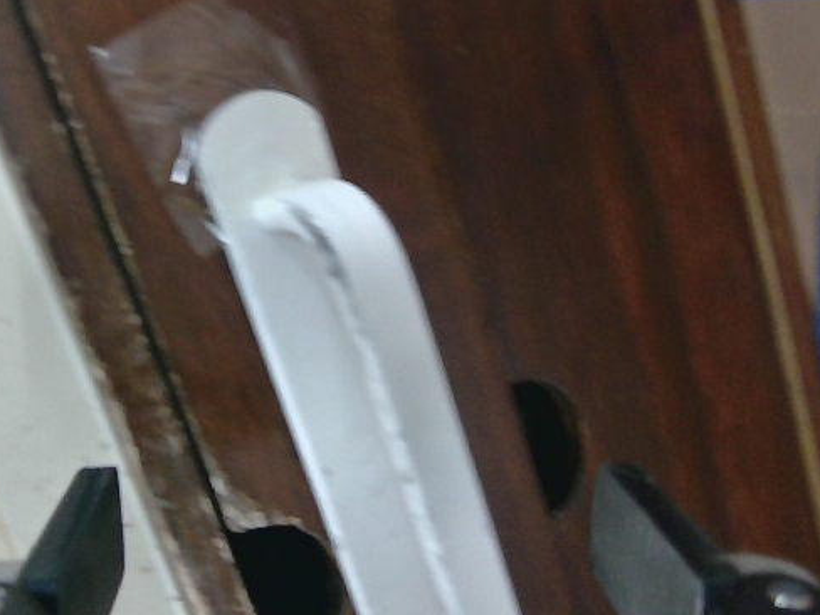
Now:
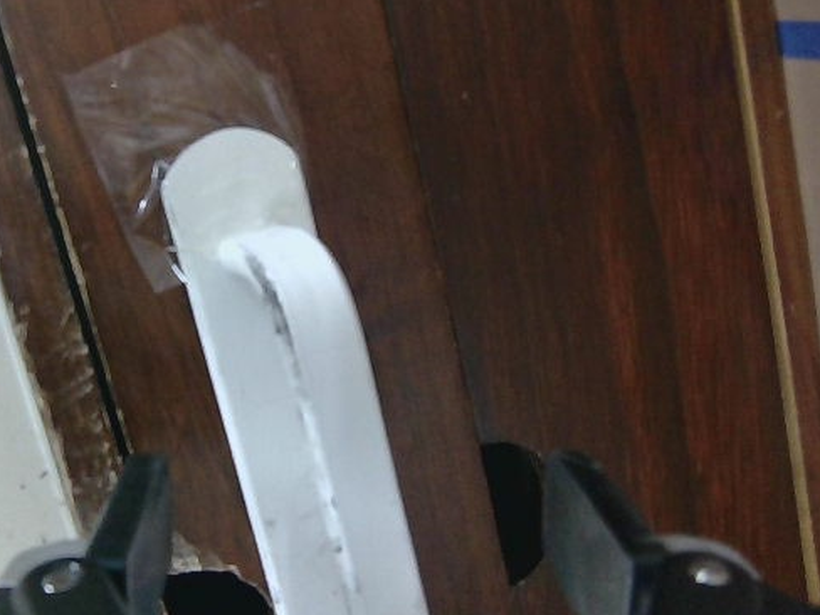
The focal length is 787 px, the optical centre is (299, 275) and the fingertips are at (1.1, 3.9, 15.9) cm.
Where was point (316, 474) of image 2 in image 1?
[379, 408]
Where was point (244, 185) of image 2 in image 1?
[271, 145]
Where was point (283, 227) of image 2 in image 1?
[314, 182]
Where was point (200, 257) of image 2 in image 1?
[238, 217]
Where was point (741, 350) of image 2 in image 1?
[733, 275]
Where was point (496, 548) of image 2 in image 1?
[534, 481]
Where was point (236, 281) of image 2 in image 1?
[276, 237]
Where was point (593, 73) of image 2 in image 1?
[574, 20]
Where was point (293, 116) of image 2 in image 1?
[308, 77]
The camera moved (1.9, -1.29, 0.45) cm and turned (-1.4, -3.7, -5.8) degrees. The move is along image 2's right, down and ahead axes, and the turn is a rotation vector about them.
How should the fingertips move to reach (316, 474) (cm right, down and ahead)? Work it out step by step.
Match in image 1: (379, 408)
Lens distortion: small
Without the rotation = (379, 408) rotated by (1.4, 3.7, 5.8) degrees = (417, 399)
Parallax in x = 417 − 316 = 101 px
Pixels from centre = 417 − 299 = 118 px
Depth = (focal length × move right − pixels from centre × move ahead) ÷ parallax = (787 × 1.9 − 118 × 0.45) ÷ 101 = (1495.3 − 53.1) ÷ 101 = 1442.2 ÷ 101 = 14.3 cm
Right of the camera = (x − centre x) × depth ÷ focal length = (316 − 299) × 14.3 ÷ 787 = 0.3 cm
Down from the camera = (y − centre y) × depth ÷ focal length = (474 − 275) × 14.3 ÷ 787 = 3.6 cm
Offset = (right, down, depth) − fingertips = (0.3, 3.6, 14.3) − (1.1, 3.9, 15.9) = (-0.8, -0.3, -1.6) cm
Is that point where the fingertips would close? yes
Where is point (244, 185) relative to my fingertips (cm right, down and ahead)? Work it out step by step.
Match in image 1: (271, 145)
Lens distortion: small
Without the rotation = (271, 145) rotated by (1.4, 3.7, 5.8) degrees = (336, 126)
Parallax in x = 336 − 244 = 92 px
Pixels from centre = 336 − 299 = 37 px
Depth = (focal length × move right − pixels from centre × move ahead) ÷ parallax = (787 × 1.9 − 37 × 0.45) ÷ 92 = (1495.3 − 16.65) ÷ 92 = 1478.65 ÷ 92 = 16.1 cm
Right of the camera = (x − centre x) × depth ÷ focal length = (244 − 299) × 16.1 ÷ 787 = -1.1 cm
Down from the camera = (y − centre y) × depth ÷ focal length = (185 − 275) × 16.1 ÷ 787 = -1.8 cm
Offset = (right, down, depth) − fingertips = (-1.1, -1.8, 16.1) − (1.1, 3.9, 15.9) = (-2.2, -5.7, 0.2) cm
Is that point where the fingertips would close? no
